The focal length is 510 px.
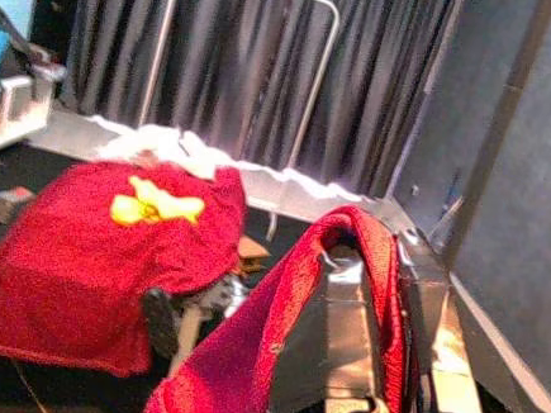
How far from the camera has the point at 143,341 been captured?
121.8 cm

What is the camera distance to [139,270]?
4.161 feet

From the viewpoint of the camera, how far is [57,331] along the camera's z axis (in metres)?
1.217

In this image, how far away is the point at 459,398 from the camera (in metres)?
0.063

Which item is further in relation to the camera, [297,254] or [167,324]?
[167,324]

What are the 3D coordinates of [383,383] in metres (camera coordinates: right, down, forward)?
(0.015, 0.024, 0.068)

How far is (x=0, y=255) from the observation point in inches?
48.74

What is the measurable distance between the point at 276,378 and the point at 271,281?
3.6 cm

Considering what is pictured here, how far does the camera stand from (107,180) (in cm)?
152.4

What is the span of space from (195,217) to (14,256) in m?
0.440

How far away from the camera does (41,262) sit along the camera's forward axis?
4.012ft

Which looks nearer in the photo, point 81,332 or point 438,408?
point 438,408

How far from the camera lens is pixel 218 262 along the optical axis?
4.544 ft

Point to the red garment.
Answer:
[232,387]

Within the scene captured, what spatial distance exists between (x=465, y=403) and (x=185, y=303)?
1232 mm

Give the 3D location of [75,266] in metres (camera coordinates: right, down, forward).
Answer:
(-0.465, 0.139, 1.242)

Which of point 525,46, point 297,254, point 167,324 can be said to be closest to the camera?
point 297,254

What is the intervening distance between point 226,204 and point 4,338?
710 mm
